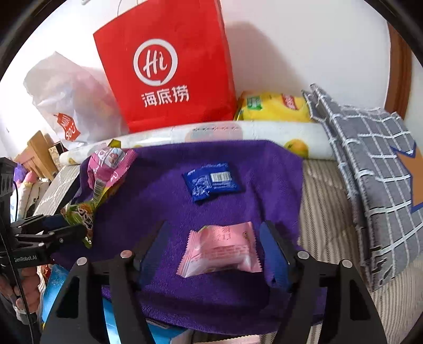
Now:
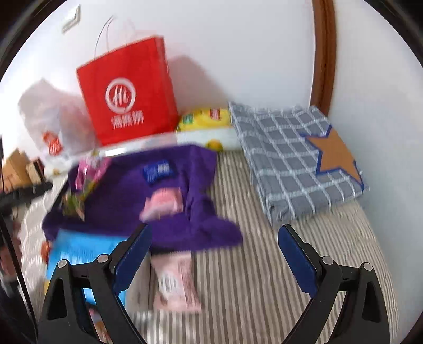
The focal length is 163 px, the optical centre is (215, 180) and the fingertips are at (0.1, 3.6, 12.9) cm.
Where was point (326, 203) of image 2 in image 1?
[417, 252]
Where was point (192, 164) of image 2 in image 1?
[268, 175]
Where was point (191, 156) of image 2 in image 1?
[267, 161]
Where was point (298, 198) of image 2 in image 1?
[399, 248]
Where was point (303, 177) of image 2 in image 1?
[402, 215]
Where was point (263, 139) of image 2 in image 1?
[363, 149]
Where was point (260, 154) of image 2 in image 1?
[369, 175]
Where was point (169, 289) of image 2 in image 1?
out of view
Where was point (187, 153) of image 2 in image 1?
[260, 155]
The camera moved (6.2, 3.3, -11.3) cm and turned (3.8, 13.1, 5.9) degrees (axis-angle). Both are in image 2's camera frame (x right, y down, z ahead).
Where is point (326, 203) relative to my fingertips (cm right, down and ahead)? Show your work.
Same point in image 1: (417, 252)
Lens distortion: too large to triangulate
Estimated depth ≈ 21.9 cm
Right of the camera ≈ 18.3 cm
Down from the camera ≈ 3.8 cm
Offset = (right, down, depth) - fingertips = (18.3, 3.8, 21.9) - (0.1, 3.6, 12.9) = (18.2, 0.2, 9.0) cm
Between the fingers? no
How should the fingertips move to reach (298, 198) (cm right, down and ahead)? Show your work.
Same point in image 1: (399, 248)
Lens distortion: too large to triangulate
Estimated depth ≈ 22.6 cm
Right of the camera ≈ 12.9 cm
Down from the camera ≈ 2.8 cm
Offset = (right, down, depth) - fingertips = (12.9, 2.8, 22.6) - (0.1, 3.6, 12.9) = (12.8, -0.8, 9.7) cm
Between the fingers? no
